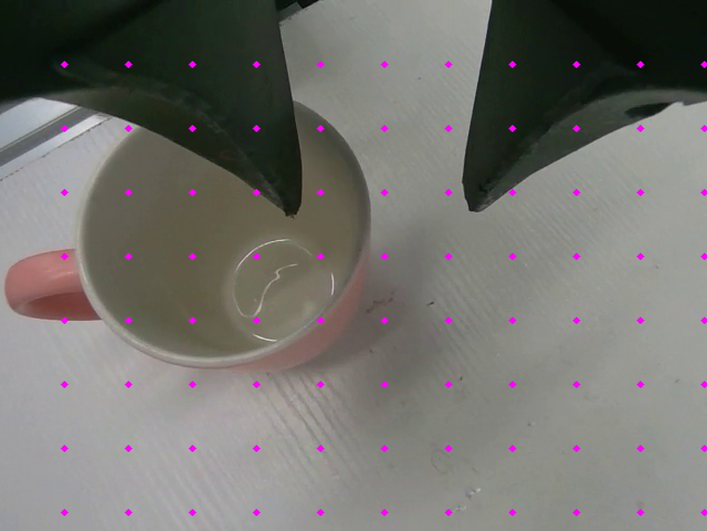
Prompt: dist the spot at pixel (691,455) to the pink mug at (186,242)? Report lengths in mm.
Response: 238

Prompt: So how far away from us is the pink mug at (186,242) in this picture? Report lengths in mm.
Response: 184

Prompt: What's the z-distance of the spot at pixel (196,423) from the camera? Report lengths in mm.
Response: 216

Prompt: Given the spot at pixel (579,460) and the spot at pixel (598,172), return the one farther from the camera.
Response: spot at pixel (598,172)

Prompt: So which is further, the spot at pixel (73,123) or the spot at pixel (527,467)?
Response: spot at pixel (73,123)

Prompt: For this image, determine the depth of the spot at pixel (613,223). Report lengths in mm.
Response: 237

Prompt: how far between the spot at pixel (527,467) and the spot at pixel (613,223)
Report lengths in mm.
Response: 128

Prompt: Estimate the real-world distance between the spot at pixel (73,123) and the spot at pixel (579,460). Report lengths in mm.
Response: 300

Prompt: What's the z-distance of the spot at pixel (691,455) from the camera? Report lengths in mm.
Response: 207

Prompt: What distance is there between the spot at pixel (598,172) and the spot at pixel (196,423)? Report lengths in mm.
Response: 234

